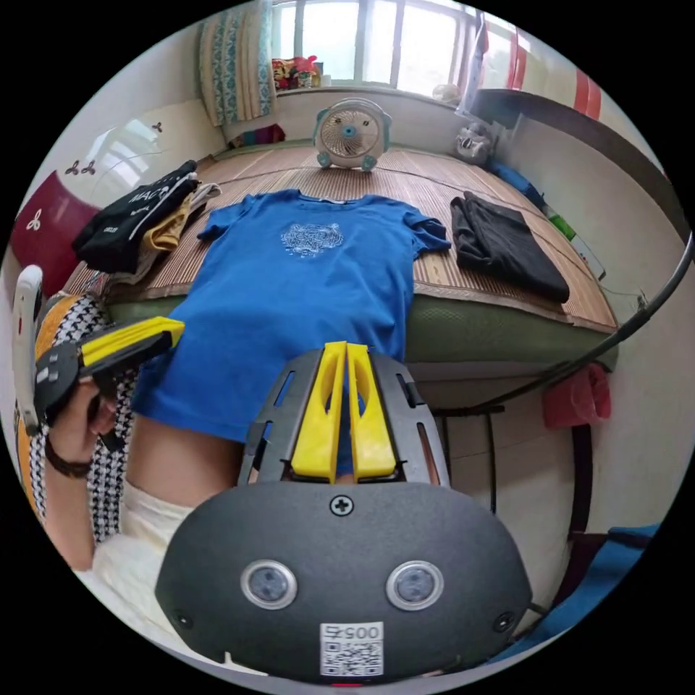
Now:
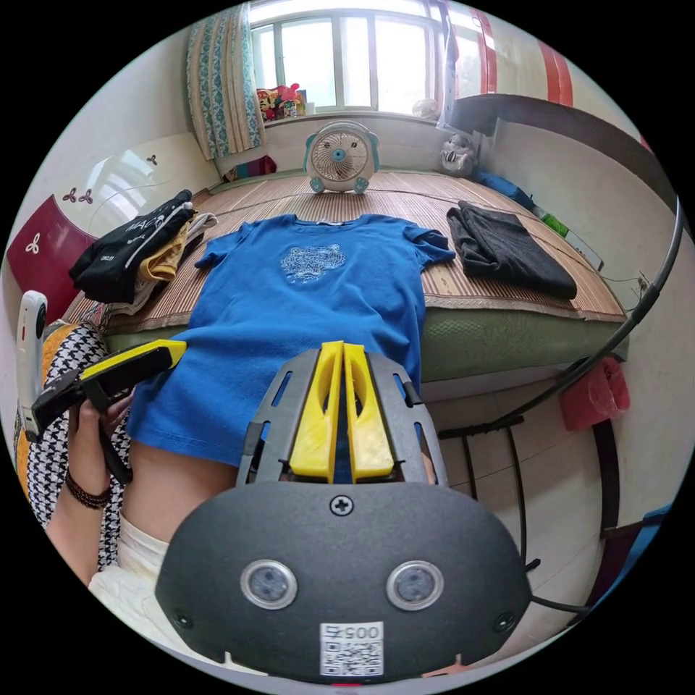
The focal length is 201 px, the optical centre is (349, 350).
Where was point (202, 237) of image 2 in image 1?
[205, 206]
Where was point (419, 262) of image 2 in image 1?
[414, 249]
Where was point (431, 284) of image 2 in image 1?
[423, 272]
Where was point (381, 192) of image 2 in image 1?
[389, 172]
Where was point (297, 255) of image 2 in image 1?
[297, 232]
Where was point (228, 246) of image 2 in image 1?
[230, 218]
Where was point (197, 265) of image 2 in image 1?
[199, 236]
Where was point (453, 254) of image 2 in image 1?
[449, 244]
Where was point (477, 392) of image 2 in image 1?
[461, 377]
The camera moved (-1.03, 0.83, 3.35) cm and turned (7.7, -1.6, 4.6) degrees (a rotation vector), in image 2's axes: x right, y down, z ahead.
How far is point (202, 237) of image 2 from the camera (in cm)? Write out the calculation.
Match in image 1: (205, 206)
Lens distortion: too large to triangulate
Estimated depth ≈ 57.2 cm
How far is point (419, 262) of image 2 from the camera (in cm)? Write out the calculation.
Match in image 1: (414, 249)
Lens distortion: too large to triangulate
Estimated depth ≈ 40.6 cm
